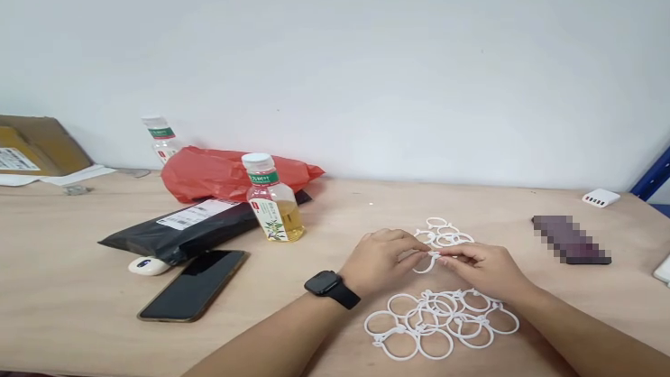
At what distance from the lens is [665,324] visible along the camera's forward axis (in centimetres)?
26.3

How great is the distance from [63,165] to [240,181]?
1.964 feet

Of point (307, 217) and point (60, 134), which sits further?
point (60, 134)

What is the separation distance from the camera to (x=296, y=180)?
0.653m

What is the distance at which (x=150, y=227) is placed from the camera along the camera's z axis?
58.1 cm

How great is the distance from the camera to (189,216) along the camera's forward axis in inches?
23.45

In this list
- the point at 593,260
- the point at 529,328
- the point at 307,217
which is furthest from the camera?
the point at 307,217

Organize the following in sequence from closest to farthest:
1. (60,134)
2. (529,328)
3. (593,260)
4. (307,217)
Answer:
(529,328), (593,260), (307,217), (60,134)

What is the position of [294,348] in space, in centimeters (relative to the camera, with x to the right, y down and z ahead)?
(-4.3, 21.7, 27.0)

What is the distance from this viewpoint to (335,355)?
0.301 meters

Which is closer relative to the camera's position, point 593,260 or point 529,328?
point 529,328

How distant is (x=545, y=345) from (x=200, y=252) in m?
0.550

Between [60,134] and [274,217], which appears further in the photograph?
[60,134]

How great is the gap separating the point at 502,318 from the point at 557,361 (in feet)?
0.270

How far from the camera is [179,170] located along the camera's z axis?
2.133ft

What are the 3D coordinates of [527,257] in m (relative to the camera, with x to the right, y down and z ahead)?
(0.332, 0.155, 0.410)

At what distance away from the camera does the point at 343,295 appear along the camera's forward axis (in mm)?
315

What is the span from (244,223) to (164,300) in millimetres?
197

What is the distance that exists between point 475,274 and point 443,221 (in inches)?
9.40

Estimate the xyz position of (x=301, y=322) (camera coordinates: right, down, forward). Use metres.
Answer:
(-0.037, 0.189, 0.287)

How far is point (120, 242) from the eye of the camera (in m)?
0.536

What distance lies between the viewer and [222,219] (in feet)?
1.838

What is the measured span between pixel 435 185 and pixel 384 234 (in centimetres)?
41.0
